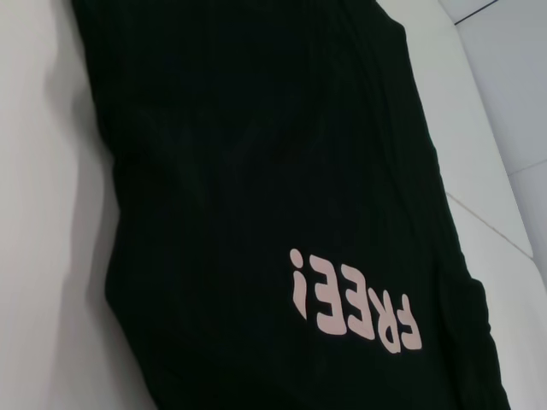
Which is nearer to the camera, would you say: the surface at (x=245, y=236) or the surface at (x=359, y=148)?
Of the surface at (x=245, y=236) and the surface at (x=359, y=148), the one in front from the camera's view is the surface at (x=245, y=236).
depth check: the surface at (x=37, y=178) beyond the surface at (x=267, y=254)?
No.
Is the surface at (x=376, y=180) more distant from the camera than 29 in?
No.
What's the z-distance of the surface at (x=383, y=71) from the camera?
The image puts the surface at (x=383, y=71) at a depth of 24.6 in.
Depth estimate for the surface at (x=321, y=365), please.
The surface at (x=321, y=365) appears at a camera distance of 12.6 in.
